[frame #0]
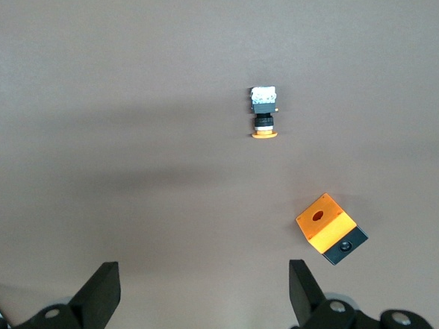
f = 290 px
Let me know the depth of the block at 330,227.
428 mm
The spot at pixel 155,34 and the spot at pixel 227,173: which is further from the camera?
the spot at pixel 227,173
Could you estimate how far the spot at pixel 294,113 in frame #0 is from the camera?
453 mm
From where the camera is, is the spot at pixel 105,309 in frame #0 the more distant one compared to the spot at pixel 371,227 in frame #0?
no
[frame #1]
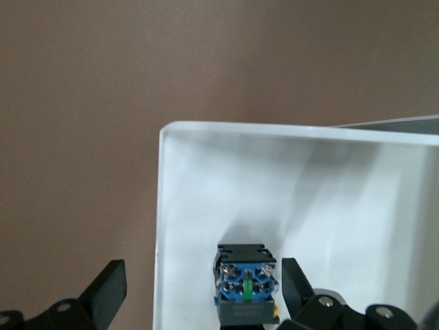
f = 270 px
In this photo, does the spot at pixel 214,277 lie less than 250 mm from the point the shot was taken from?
yes
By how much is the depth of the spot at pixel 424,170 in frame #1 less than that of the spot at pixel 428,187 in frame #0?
307 mm
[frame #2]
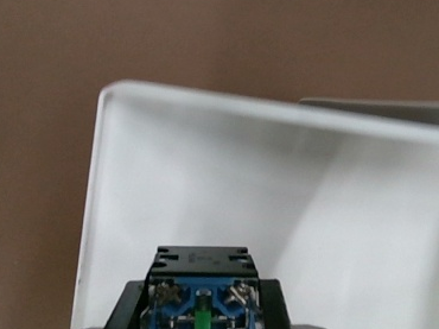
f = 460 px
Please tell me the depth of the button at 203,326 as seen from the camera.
132 mm
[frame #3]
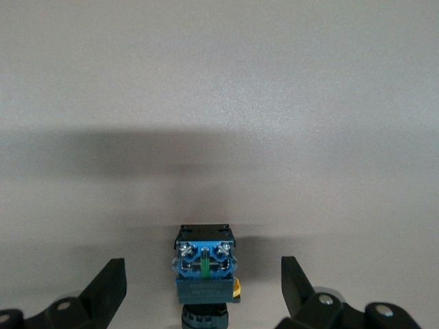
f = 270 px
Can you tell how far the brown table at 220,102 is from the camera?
158 mm
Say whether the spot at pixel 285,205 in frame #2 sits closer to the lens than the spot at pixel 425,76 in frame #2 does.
yes
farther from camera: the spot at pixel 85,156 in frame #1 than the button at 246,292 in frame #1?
yes
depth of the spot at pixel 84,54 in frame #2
377 mm
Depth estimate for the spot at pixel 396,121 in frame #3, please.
168 mm
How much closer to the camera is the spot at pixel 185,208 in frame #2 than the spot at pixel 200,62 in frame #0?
228 mm
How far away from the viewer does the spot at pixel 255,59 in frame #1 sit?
372 mm
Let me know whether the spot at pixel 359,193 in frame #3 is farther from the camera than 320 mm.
no
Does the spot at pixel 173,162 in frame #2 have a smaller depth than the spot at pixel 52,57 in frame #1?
yes
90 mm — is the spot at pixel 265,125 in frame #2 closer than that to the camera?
no
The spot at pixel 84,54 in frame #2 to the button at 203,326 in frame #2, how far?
300 mm
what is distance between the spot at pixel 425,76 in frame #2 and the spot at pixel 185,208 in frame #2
335 mm
